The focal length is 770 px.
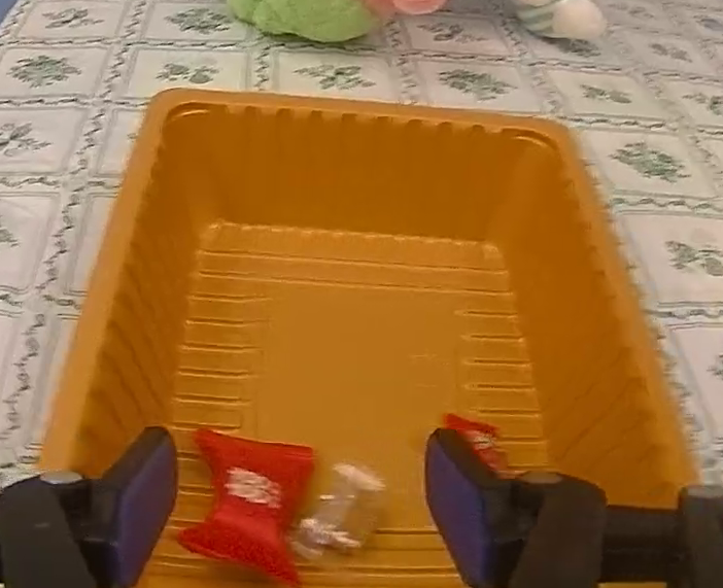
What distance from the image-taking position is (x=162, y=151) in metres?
0.338

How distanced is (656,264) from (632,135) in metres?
0.130

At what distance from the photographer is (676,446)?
0.248 metres

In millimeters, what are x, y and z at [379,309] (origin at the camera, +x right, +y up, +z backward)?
(9, -7, -369)

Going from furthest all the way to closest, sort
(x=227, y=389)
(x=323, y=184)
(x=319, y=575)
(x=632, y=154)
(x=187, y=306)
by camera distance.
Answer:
(x=632, y=154), (x=323, y=184), (x=187, y=306), (x=227, y=389), (x=319, y=575)

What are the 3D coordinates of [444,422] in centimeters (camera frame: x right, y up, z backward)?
(3.6, -5.5, -32.5)

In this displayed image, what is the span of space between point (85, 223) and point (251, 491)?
193mm

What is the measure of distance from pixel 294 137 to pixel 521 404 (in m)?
0.168

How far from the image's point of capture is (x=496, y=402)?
1.101 ft

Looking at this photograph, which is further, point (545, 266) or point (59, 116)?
point (59, 116)

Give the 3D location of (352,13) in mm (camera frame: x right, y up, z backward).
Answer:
(-4, 194, -510)

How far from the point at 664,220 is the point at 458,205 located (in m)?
0.141

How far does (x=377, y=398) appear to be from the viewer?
33.1cm

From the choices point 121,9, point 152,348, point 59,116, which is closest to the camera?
point 152,348

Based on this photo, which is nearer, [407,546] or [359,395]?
[407,546]

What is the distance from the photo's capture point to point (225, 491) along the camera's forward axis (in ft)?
0.841

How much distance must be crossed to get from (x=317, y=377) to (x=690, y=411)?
178 mm

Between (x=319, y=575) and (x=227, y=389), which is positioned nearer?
(x=319, y=575)

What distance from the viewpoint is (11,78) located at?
476 mm

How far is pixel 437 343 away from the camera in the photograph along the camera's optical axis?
357 mm

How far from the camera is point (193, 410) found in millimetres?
314

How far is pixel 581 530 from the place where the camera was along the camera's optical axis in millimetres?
90

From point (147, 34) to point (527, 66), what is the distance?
0.948 ft
